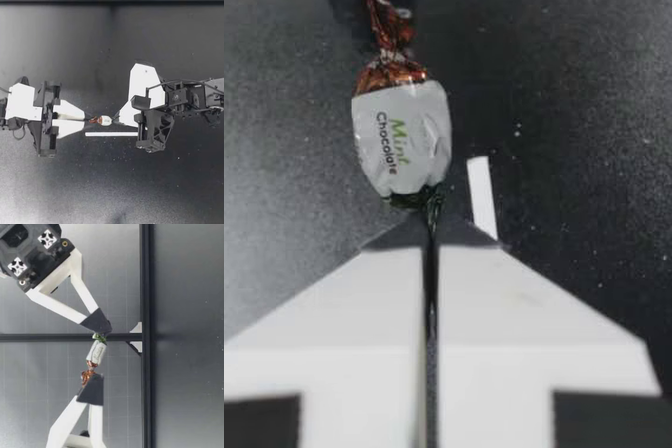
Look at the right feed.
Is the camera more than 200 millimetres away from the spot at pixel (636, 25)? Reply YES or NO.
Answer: YES
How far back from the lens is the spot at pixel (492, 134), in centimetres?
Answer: About 33.9 centimetres from the camera.
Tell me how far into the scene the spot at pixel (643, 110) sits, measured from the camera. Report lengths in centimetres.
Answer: Its depth is about 33.4 centimetres.
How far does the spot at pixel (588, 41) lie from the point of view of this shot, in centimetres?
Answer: Close to 34.6 centimetres.
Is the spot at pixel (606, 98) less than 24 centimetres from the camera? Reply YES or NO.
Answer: NO
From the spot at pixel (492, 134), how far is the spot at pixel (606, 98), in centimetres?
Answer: 5.2 centimetres or so.
